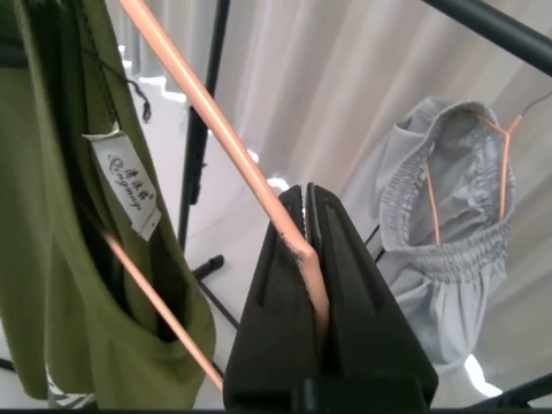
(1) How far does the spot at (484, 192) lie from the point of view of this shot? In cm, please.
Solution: 41.1 cm or so.
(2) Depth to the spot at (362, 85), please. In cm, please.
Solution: Depth: 116.8 cm.
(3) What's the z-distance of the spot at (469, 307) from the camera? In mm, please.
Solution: Its depth is about 368 mm.
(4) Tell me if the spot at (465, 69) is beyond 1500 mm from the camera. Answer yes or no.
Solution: no
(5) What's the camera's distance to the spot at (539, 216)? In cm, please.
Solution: About 94.5 cm from the camera.
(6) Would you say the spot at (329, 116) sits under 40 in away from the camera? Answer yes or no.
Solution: no
